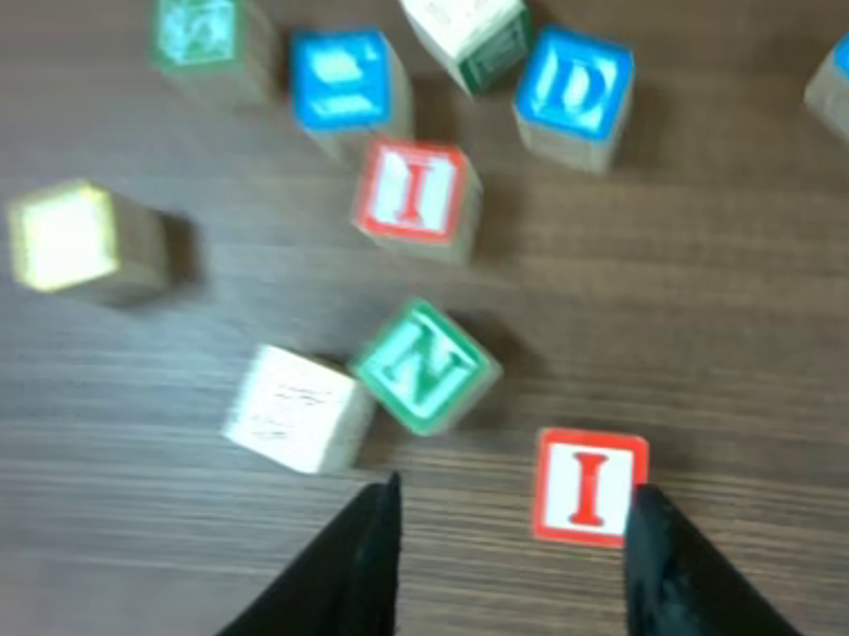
1. State the up/down offset of the blue-topped cube at (576, 86) from the gripper's pointing line in the tool frame. No need to be exact.
The blue-topped cube at (576, 86) is 1 in up.
2. How much does the wrist need to advance for the fingertips to be even with the red-lettered cube at (592, 471)? No need to be exact.
The red-lettered cube at (592, 471): 3 in.
3. how far ahead of the gripper tips is the blue-topped cube at (576, 86) along its axis
No need to be exact.
6 in.
4. is the blue-topped cube at (576, 86) left of the jaws
Nope.
